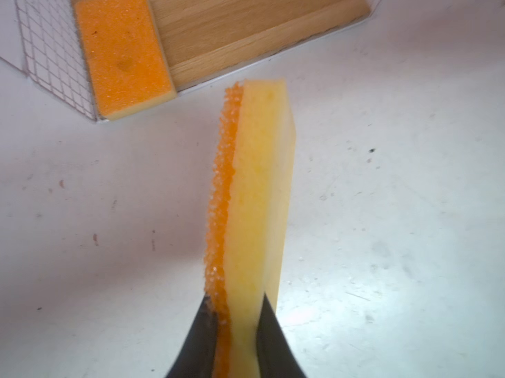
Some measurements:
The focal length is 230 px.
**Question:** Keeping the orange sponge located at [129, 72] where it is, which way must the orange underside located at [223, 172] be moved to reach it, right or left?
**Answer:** Left

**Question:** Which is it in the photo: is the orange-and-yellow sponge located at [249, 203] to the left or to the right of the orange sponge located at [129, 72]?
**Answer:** Right

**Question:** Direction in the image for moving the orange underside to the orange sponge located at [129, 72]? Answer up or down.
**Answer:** Up

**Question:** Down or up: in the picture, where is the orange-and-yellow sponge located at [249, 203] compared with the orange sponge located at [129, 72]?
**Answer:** Down

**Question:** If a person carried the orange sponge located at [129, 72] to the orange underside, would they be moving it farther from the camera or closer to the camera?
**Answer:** Closer

